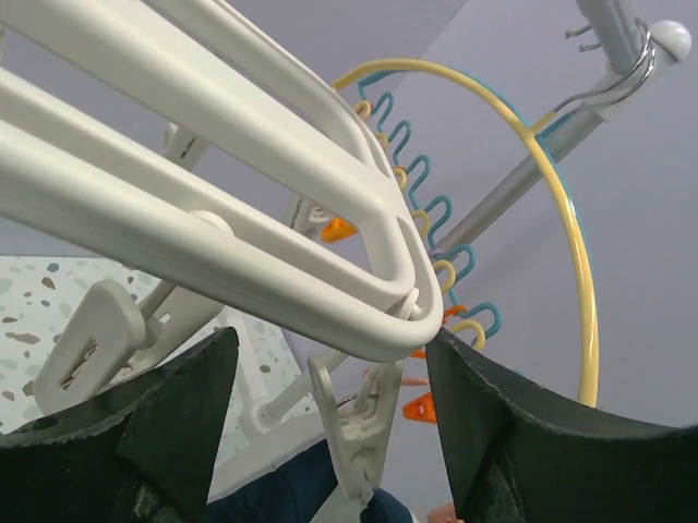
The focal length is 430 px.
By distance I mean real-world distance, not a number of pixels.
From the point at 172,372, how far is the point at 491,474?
0.075 meters

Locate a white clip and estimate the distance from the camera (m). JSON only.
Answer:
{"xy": [354, 436], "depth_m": 0.142}

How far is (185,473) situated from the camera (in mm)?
100

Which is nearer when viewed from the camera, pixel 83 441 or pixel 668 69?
pixel 83 441

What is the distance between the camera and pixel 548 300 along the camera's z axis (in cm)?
47.9

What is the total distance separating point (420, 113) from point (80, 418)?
582mm

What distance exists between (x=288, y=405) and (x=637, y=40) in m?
0.502

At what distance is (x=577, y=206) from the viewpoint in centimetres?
46.1

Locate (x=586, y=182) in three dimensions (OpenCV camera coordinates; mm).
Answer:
(249, -89, 457)

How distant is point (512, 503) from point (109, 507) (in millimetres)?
68

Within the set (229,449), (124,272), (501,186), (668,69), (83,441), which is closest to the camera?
(83,441)

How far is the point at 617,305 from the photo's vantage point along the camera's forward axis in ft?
1.431

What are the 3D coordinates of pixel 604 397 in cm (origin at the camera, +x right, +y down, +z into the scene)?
(26.1, 13.9, 44.1)

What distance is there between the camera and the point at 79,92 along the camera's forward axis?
1.338 feet

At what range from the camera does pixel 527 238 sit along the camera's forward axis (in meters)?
0.495

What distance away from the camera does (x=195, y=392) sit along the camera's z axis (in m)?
0.107

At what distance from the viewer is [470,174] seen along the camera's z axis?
1.769ft

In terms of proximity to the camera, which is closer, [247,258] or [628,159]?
[247,258]
